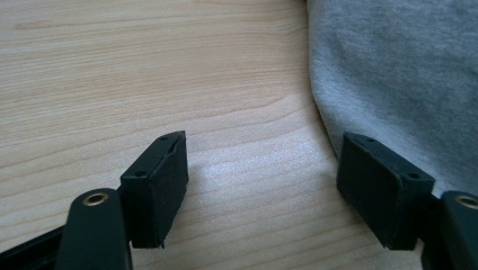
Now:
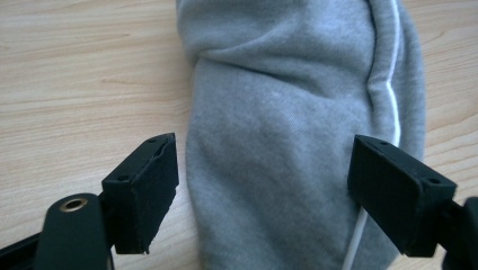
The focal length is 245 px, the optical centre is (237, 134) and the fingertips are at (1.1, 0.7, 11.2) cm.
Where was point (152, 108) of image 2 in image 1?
[255, 28]
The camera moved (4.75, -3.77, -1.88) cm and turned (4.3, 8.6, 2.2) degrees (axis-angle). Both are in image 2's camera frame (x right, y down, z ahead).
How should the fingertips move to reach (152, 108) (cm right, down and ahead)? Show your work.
In image 1: (255, 28)
Lens distortion: small
Corrected for the turn = (255, 28) rotated by (-4.3, -8.6, -2.2) degrees = (215, 49)
Shift in x = 215 - 152 = 63 px
Pixels from centre = 215 - 237 = -22 px
Depth = (focal length * move right - pixels from centre * move ahead) / shift = (245 * 4.75 - (-22) * (-1.88)) / 63 = (1163.75 - 41.36) / 63 = 1122.39 / 63 = 17.8 cm
Right of the camera = (x - centre x) * depth / focal length = (152 - 237) * 17.8 / 245 = -6.2 cm
Down from the camera = (y - centre y) * depth / focal length = (108 - 134) * 17.8 / 245 = -1.9 cm
Offset = (right, down, depth) - fingertips = (-6.2, -1.9, 17.8) - (1.1, 0.7, 11.2) = (-7.3, -2.6, 6.6) cm
Between the fingers? no
